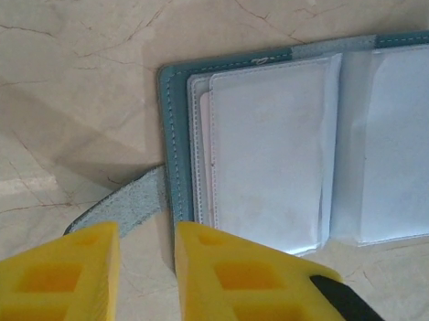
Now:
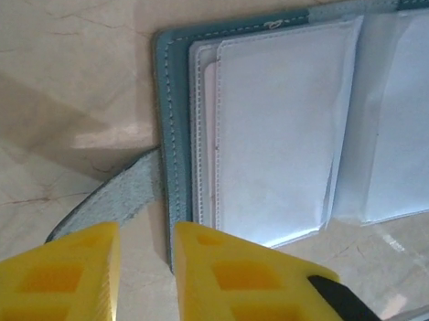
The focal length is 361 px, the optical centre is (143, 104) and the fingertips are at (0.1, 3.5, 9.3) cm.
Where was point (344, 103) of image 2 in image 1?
[329, 129]
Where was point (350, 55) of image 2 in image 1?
[331, 87]
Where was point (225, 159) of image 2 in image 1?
[221, 175]
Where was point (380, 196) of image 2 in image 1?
[375, 219]
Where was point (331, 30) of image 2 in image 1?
[310, 65]
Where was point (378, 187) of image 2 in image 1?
[371, 209]
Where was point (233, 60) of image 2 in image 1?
[224, 90]
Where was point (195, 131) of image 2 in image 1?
[193, 149]
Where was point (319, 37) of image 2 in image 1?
[300, 72]
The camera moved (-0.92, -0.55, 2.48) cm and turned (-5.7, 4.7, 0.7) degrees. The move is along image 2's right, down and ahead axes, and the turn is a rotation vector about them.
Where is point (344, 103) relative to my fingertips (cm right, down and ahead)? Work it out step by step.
Match in image 1: (329, 129)
Lens distortion: small
With the camera's turn undone = (329, 129) rotated by (5.7, -4.7, -0.7) degrees = (293, 91)
Shift in x = 293 - 344 = -51 px
Pixels from centre = 293 - 143 = 150 px
Depth = (focal length × move right - pixels from centre × move ahead) / shift = (361 × (-0.92) - 150 × 2.48) / (-51) = (-332.12 - 372) / (-51) = -704.12 / (-51) = 13.8 cm
Right of the camera = (x - centre x) × depth / focal length = (344 - 143) × 13.8 / 361 = 7.7 cm
Down from the camera = (y - centre y) × depth / focal length = (103 - 104) × 13.8 / 361 = 0.0 cm
Offset = (right, down, depth) - fingertips = (7.7, 0.0, 13.8) - (0.1, 3.5, 9.3) = (7.6, -3.5, 4.5) cm
Between the fingers? no
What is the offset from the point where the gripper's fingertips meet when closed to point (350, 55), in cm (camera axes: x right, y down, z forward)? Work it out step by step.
Match in image 1: (331, 87)
Lens distortion: small
With the camera's turn undone = (331, 87) rotated by (5.7, -4.7, -0.7) degrees = (296, 50)
Shift in x = 296 - 350 = -54 px
Pixels from centre = 296 - 143 = 153 px
Depth = (focal length × move right - pixels from centre × move ahead) / shift = (361 × (-0.92) - 153 × 2.48) / (-54) = (-332.12 - 379.44) / (-54) = -711.56 / (-54) = 13.2 cm
Right of the camera = (x - centre x) × depth / focal length = (350 - 143) × 13.2 / 361 = 7.6 cm
Down from the camera = (y - centre y) × depth / focal length = (55 - 104) × 13.2 / 361 = -1.8 cm
Offset = (right, down, depth) - fingertips = (7.6, -1.8, 13.2) - (0.1, 3.5, 9.3) = (7.5, -5.3, 3.9) cm
Between the fingers? no
